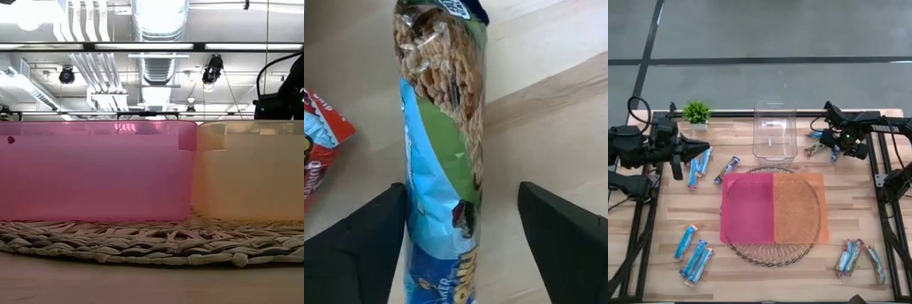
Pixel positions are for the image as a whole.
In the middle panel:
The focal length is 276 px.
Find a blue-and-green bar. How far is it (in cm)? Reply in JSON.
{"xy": [440, 169], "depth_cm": 8.1}
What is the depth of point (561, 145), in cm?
9.9
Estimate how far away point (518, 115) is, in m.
0.097
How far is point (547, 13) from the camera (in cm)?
8.6
